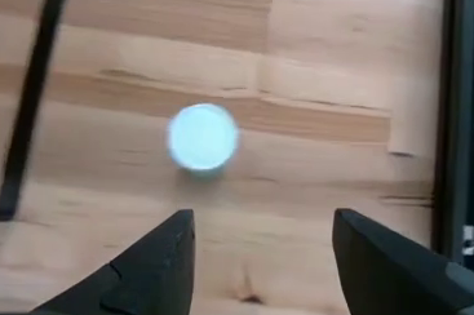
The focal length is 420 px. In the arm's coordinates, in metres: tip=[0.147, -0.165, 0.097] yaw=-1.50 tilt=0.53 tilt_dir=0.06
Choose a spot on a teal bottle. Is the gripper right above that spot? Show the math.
Teal bottle: pixel (200, 136)
Going straight down, the gripper lands at: (251, 225)
Error right in the image ≈ -0.023 m
Error up in the image ≈ 0.034 m
Image right, in the arm's axes = (cos(yaw), sin(yaw)) = (cos(-1.50), sin(-1.50)) = (0.071, -0.997)
Image up, in the arm's axes = (-sin(yaw), cos(yaw)) = (0.997, 0.071)
Move = error right × image right + error up × image up = -0.023 × (0.071, -0.997) + 0.034 × (0.997, 0.071) = (0.032, 0.025) m
Target = tip + move = (0.147, -0.165) + (0.032, 0.025) = (0.179, -0.140) m
Distance to move = √(0.032² + 0.025²) = 0.041 m
Lined up (within 0.02 m)? 0.041 ≥ 0.02, so no
